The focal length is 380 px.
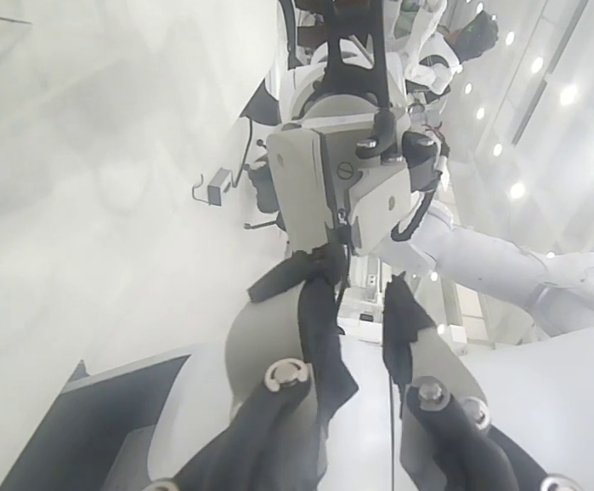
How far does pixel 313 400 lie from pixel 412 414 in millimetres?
25

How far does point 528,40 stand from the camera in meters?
5.404

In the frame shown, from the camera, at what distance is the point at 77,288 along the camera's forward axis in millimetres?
253

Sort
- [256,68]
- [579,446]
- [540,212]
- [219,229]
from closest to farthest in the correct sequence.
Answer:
[579,446]
[256,68]
[219,229]
[540,212]

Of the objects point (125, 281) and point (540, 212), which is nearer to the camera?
point (125, 281)

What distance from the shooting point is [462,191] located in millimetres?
5948

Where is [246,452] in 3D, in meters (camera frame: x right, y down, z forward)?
(-0.010, 0.042, 0.075)

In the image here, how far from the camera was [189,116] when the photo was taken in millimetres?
379

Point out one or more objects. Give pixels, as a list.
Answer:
- strap [393,465]

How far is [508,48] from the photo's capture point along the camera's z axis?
560.0cm

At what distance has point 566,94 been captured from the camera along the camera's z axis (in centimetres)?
476.7

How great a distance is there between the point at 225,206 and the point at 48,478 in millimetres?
2497

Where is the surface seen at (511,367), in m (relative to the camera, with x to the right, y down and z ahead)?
(0.230, 0.130, 0.354)

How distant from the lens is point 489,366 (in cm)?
36.1

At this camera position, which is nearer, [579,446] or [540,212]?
[579,446]

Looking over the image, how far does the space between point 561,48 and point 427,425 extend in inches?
258.94

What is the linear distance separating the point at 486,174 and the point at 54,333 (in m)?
6.691

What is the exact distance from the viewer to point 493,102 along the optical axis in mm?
5870
